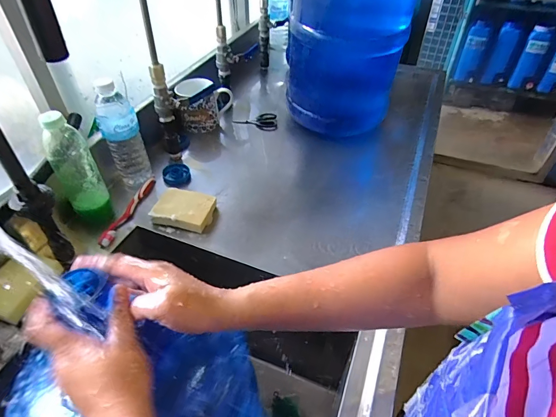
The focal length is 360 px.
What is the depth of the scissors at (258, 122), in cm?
91.0
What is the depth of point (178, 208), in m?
0.646
